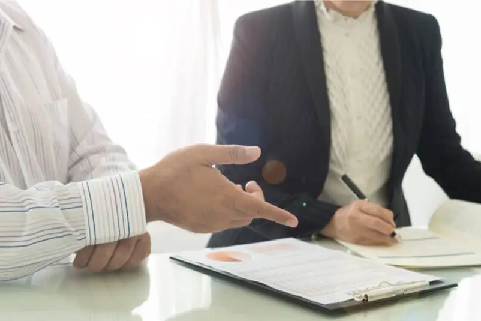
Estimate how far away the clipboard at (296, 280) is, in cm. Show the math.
Opposite edges: (170, 257), (456, 284)
True size ≈ 29.1 cm
Size in pixels = √((456 − 170)² + (284 − 257)²) = 287 px
Focal length ≈ 610 px
Depth = focal length × true size ÷ size in pixels = 610 × 29.1 ÷ 287 = 61.9 cm
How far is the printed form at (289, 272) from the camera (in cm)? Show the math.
Opposite edges: (171, 257), (440, 279)
True size ≈ 31.1 cm
Size in pixels = √((440 − 171)² + (279 − 257)²) = 270 px
Depth = focal length × true size ÷ size in pixels = 610 × 31.1 ÷ 270 = 70.3 cm
